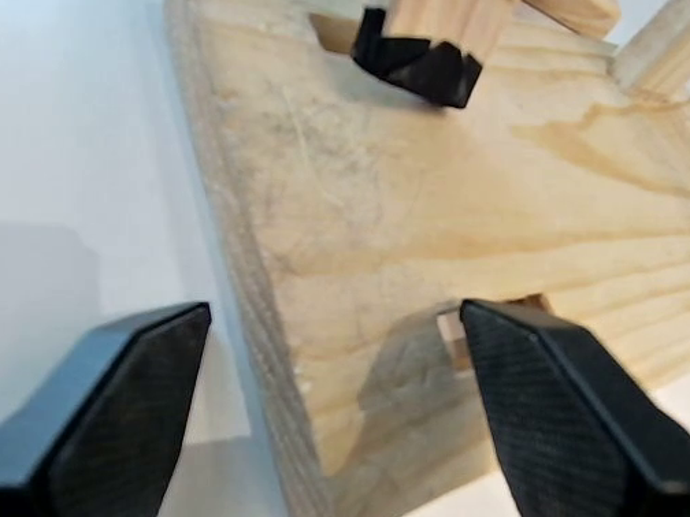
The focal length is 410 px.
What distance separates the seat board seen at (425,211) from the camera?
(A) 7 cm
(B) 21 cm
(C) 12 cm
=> C
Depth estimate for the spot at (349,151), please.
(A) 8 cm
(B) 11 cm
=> B
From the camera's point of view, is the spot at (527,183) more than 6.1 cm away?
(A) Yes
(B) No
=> A
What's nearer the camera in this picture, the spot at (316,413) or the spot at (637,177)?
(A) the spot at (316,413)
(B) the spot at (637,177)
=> A
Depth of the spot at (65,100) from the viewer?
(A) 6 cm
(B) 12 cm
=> B
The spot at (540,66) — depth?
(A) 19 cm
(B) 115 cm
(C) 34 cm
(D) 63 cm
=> A
